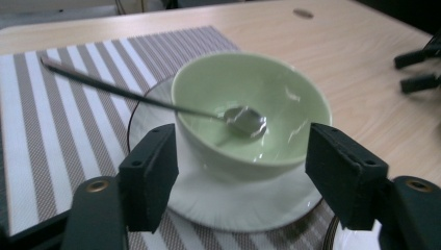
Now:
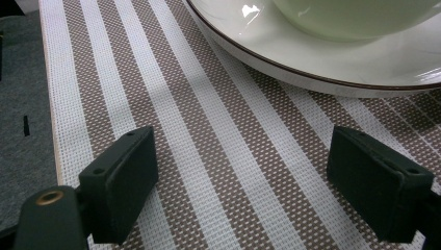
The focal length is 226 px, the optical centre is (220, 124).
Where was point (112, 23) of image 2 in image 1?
[72, 163]
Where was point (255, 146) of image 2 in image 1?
out of view
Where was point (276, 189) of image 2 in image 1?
out of view
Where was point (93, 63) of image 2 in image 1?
[54, 205]
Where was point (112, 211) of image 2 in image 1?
on the gripper
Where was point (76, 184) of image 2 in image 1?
on the gripper
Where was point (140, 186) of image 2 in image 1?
on the gripper
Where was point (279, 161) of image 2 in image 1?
out of view
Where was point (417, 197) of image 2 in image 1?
on the gripper
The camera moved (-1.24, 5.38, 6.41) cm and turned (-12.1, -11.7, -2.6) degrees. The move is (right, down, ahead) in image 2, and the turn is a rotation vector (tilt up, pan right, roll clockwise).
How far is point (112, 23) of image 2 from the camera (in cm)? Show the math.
Match in image 1: (72, 163)
Lens distortion: small
With the camera's turn undone = (72, 163) rotated by (12.1, 11.7, 2.6) degrees = (132, 108)
Parallax in y = 108 − 23 = 85 px
Pixels from centre = 108 − 124 = -16 px
Depth = (focal length × move down − pixels from centre × move ahead) / parallax = (226 × 5.38 − (-16) × 6.41) / 85 = (1215.88 − (-102.56)) / 85 = 1318.44 / 85 = 15.5 cm
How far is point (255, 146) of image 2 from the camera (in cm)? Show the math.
Match in image 1: out of view, so can't triangulate
Depth by eye ≈ 10.9 cm
